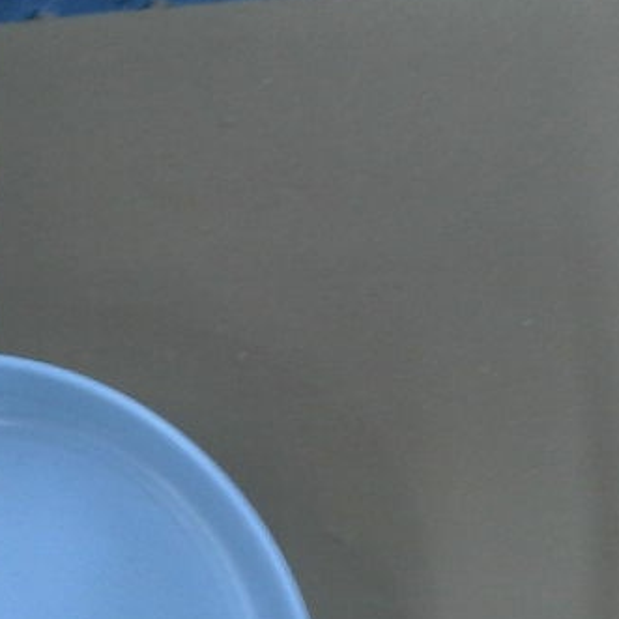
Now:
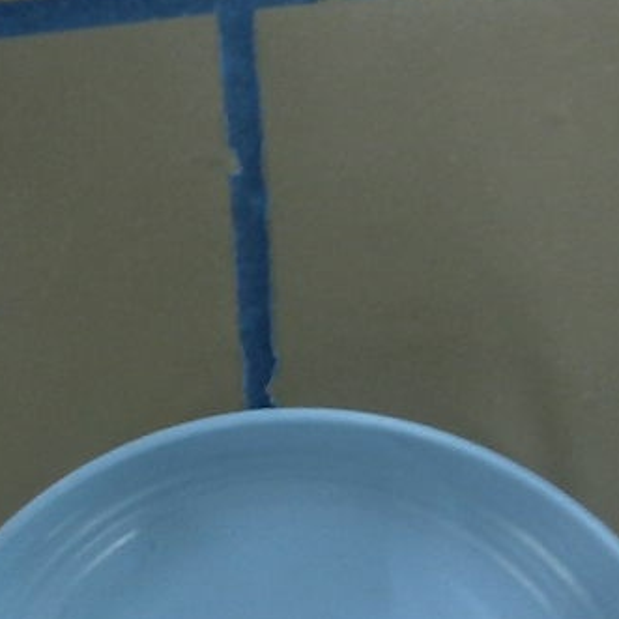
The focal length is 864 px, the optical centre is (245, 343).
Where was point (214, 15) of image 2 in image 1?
out of view
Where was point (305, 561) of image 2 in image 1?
[3, 483]
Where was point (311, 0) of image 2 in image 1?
[28, 19]
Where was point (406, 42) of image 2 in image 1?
[102, 55]
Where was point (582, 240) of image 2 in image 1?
[238, 225]
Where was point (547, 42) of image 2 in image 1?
[216, 58]
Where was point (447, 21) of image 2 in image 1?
[136, 38]
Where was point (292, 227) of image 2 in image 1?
[6, 207]
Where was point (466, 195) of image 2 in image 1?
[146, 185]
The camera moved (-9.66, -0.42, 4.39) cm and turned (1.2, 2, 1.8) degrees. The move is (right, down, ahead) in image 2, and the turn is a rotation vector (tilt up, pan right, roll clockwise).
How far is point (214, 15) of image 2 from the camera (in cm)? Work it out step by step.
In image 1: out of view, so can't triangulate
Depth ≈ 22.5 cm
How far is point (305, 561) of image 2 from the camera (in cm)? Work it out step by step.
In image 1: (3, 483)
Lens distortion: small
With the camera's turn undone = (3, 483) rotated by (-1.2, -2, -1.8) degrees = (-26, 511)
Shift in x = -26 - 305 = -331 px
Pixels from centre = -26 - 245 = -271 px
Depth = (focal length * move right - pixels from centre * move ahead) / shift = (864 * (-9.66) - (-271) * 4.39) / (-331) = (-8346.24 - (-1189.69)) / (-331) = -7156.55 / (-331) = 21.6 cm
